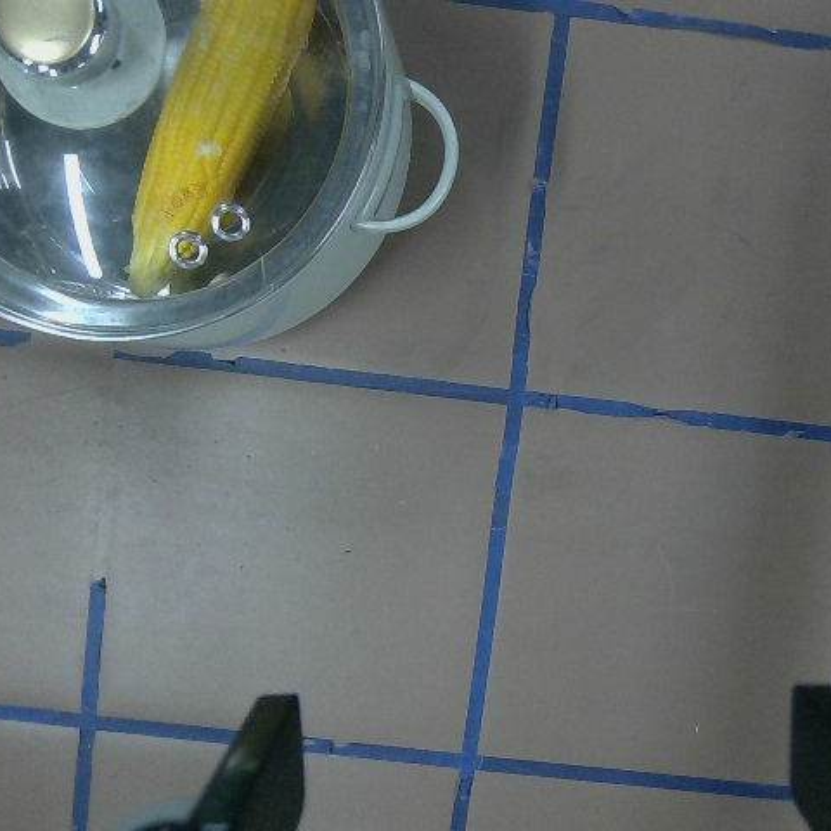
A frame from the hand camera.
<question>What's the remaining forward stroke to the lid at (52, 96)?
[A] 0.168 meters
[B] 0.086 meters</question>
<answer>[A] 0.168 meters</answer>
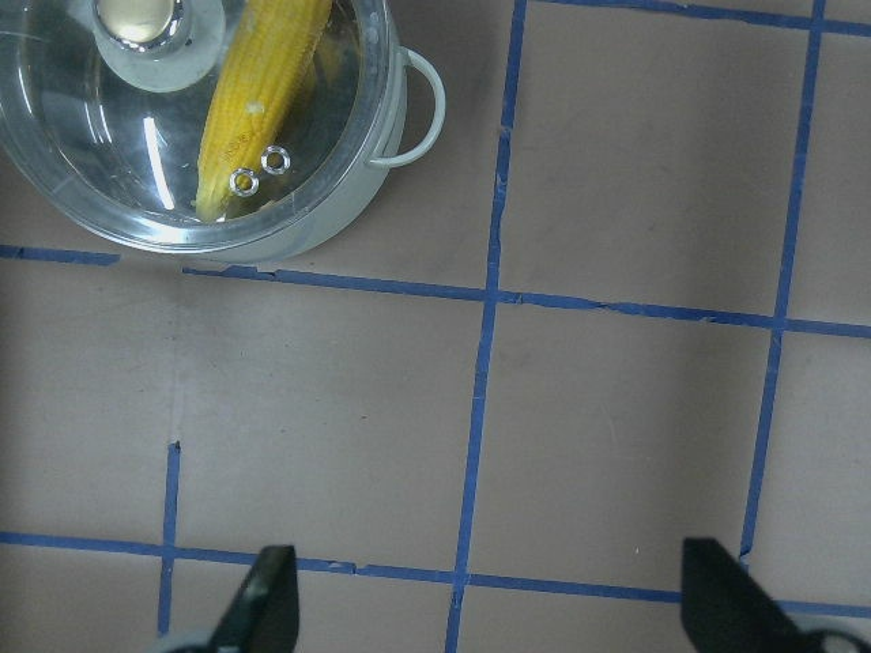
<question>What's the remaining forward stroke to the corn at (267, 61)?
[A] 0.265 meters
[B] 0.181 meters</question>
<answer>[A] 0.265 meters</answer>
